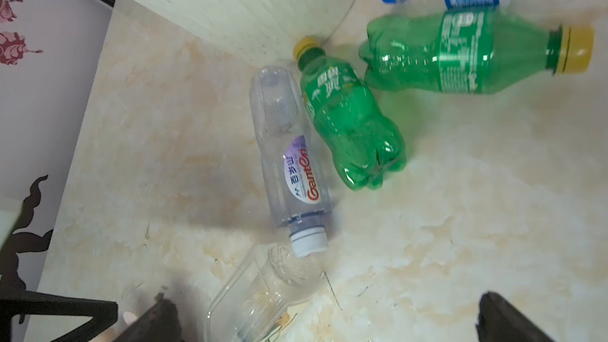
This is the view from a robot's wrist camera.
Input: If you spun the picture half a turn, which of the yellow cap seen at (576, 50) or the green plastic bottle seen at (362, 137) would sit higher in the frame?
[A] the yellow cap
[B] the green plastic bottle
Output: B
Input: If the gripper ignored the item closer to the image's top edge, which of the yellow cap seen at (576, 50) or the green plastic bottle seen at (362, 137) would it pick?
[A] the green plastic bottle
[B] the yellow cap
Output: A
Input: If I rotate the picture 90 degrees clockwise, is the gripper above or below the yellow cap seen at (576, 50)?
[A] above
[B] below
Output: A
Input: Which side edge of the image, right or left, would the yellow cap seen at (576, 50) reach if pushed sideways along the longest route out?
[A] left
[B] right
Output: A
